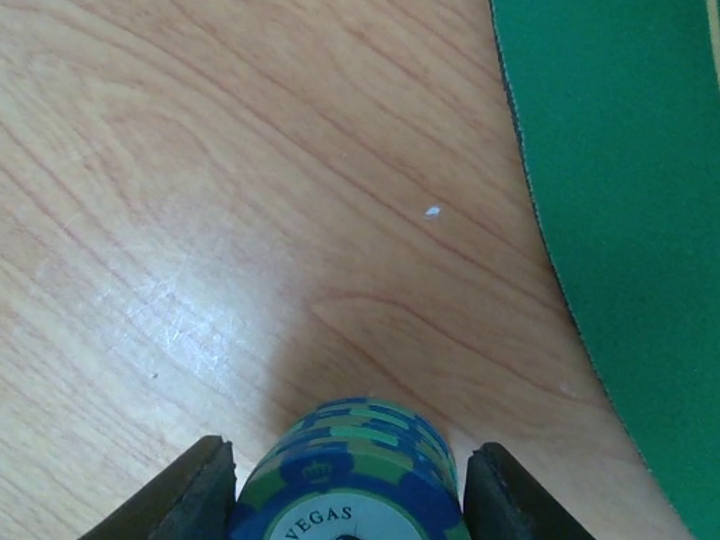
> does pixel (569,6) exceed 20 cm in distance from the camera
Nope
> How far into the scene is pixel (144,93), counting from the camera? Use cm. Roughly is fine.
Roughly 10 cm
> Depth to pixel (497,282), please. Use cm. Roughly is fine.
Roughly 11 cm
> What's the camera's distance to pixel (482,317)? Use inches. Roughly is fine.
Roughly 4 in
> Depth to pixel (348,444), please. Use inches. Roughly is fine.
Roughly 3 in
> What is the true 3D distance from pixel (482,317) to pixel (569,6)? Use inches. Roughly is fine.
Roughly 2 in
